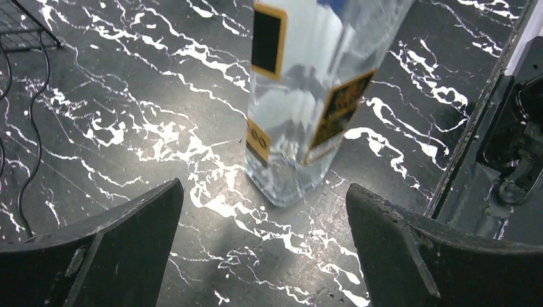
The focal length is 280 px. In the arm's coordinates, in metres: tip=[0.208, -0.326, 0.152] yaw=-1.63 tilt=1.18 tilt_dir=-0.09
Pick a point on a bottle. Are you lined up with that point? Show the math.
Bottle: pixel (323, 38)
Where the gripper would land if lowered vertically: (255, 214)
Offset right in the picture: about 0.026 m
Offset up in the picture: about 0.065 m
Picture right, in the arm's axes = (cos(yaw), sin(yaw)) = (cos(-1.63), sin(-1.63)) = (-0.059, -0.998)
Picture up, in the arm's axes = (-sin(yaw), cos(yaw)) = (0.998, -0.059)
Move = offset right * picture right + offset up * picture up = 0.026 * (-0.059, -0.998) + 0.065 * (0.998, -0.059) = (0.063, -0.030) m
New position = tip + move = (0.208, -0.326) + (0.063, -0.030) = (0.271, -0.356) m
Distance to move = sqrt(0.063^2 + (-0.030)^2) = 0.070 m
Lined up (within 0.02 m)? 0.070 >= 0.02, so no
